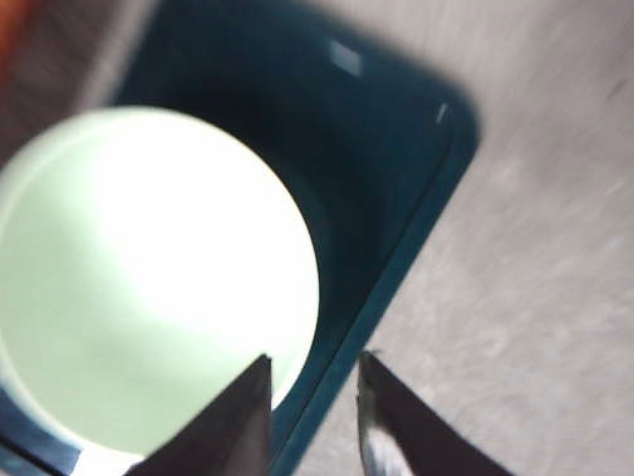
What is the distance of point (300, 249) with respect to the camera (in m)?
0.209

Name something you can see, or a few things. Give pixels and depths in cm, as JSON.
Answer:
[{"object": "bowl", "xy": [141, 276], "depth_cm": 26.6}]

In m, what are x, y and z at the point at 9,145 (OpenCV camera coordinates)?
(-0.151, -0.046, 0.279)

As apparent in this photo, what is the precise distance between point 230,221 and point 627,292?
0.186 m

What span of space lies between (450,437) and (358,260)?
18.3 centimetres

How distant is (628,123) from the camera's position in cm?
26.1

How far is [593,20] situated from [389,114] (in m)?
0.100

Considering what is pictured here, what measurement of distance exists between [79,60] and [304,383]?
19.0 cm

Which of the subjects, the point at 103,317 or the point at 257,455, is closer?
the point at 257,455

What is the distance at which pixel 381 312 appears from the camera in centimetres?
26.9

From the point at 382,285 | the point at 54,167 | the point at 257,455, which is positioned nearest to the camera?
the point at 257,455

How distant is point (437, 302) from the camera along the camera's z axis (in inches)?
10.71

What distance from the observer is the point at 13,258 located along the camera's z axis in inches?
8.74

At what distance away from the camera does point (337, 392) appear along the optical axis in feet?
0.898

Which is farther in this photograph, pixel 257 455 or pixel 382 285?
pixel 382 285

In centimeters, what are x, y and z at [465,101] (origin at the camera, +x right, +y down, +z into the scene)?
(6.8, -6.3, 26.1)

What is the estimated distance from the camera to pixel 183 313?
0.271 m

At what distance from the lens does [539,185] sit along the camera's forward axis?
0.265m
